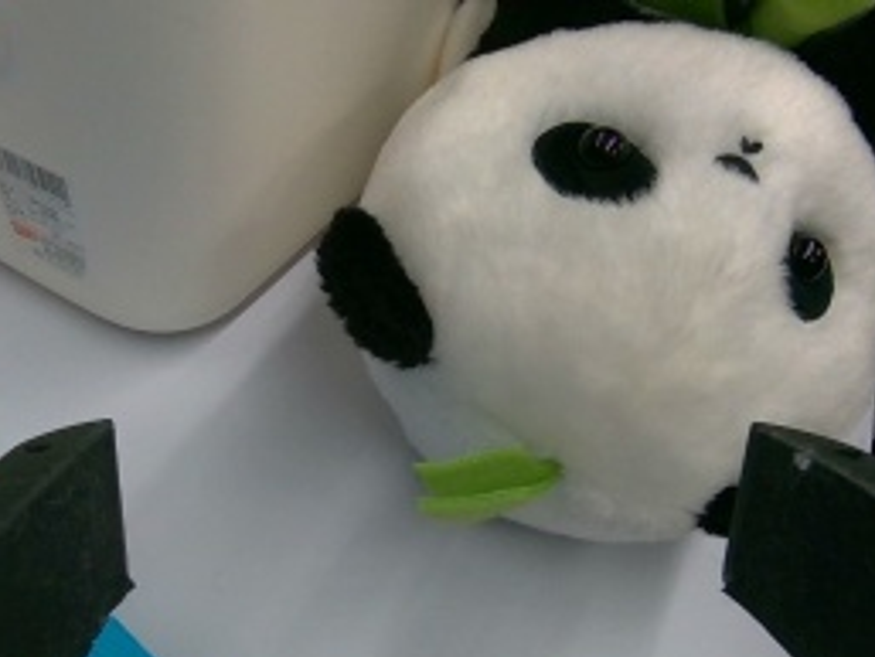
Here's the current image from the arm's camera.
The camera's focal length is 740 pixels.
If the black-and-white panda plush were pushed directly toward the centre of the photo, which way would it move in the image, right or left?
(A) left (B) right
(A)
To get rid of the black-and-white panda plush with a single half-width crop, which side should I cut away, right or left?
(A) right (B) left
(A)
